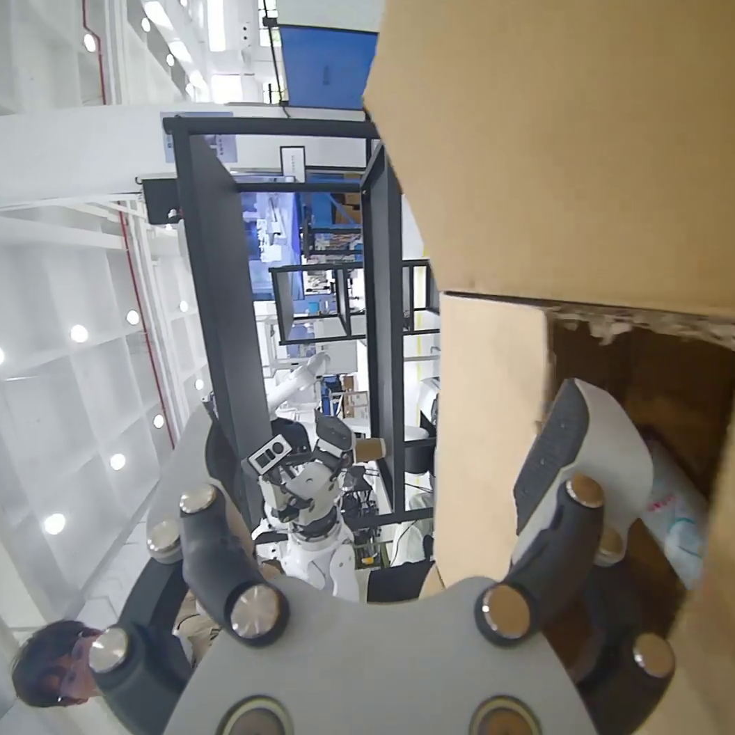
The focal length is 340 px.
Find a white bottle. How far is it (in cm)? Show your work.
Position in the image: (675, 516)
Opposite edges: (647, 528), (700, 494)
Size in the image = sqrt((700 - 647)^2 + (528 - 494)^2) = 63 px
True size ≈ 3.7 cm
Distance from the camera = focal length * true size / size in the image = 340 * 3.7 / 63 = 20.0 cm
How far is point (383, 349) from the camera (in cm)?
79.2
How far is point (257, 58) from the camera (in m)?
3.492
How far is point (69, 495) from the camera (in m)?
3.362
